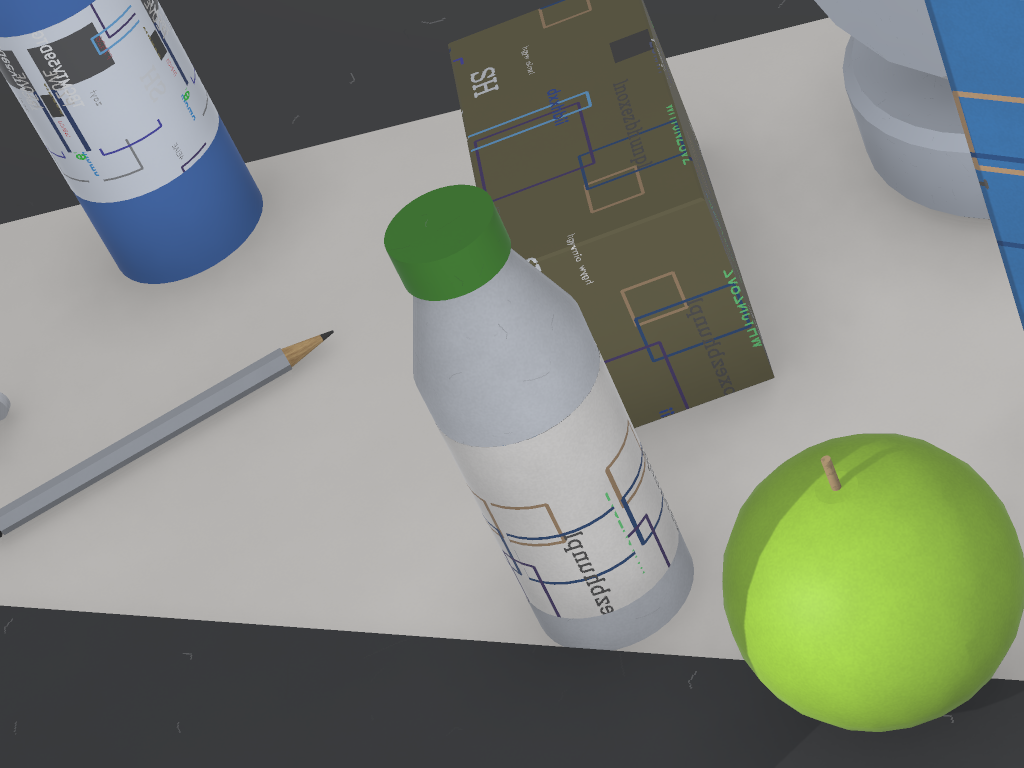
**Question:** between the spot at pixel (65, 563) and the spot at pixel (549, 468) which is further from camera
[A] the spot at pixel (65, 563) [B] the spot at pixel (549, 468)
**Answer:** [A] the spot at pixel (65, 563)

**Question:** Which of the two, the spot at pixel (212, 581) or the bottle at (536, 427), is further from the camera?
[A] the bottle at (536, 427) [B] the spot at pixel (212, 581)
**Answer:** [B] the spot at pixel (212, 581)

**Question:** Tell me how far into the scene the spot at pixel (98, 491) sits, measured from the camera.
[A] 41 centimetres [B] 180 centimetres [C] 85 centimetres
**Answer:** [C] 85 centimetres

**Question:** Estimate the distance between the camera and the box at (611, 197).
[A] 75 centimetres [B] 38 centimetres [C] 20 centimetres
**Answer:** [A] 75 centimetres

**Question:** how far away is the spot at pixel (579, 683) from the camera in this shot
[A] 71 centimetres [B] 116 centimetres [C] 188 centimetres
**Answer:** [A] 71 centimetres

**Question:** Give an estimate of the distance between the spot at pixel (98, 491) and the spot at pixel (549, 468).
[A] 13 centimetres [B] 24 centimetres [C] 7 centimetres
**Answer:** [B] 24 centimetres

